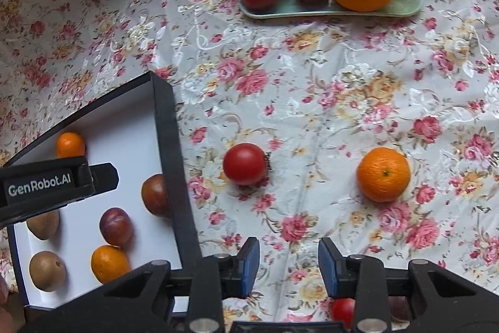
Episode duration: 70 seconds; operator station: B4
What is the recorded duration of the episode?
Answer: 70 seconds
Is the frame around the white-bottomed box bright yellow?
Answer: No, the frame is black.
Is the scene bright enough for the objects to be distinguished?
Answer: Yes, it is adequately lit.
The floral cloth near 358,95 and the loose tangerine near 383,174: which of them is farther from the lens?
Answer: floral cloth
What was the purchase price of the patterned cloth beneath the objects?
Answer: The price of the cloth cannot be determined from the photo.
